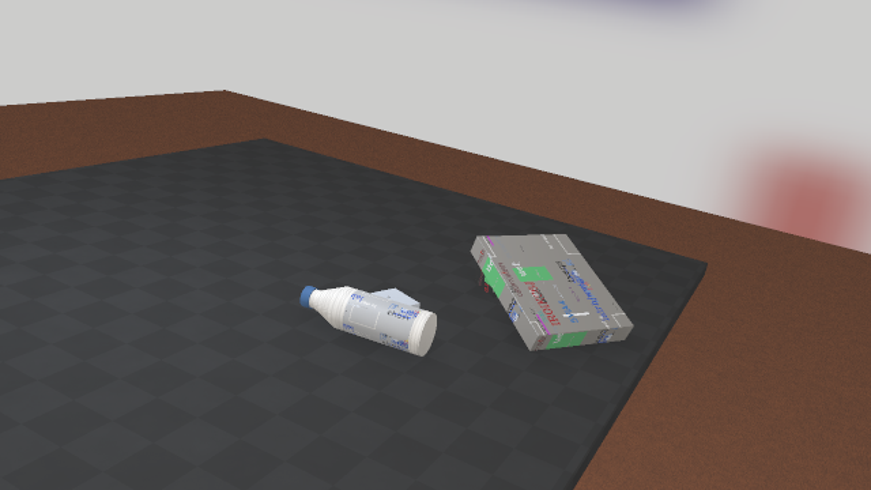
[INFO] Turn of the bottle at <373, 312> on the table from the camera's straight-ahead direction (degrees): 70°
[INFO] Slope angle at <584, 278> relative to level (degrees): 20°
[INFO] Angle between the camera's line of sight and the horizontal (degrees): 19°
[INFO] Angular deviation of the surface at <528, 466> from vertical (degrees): 90°
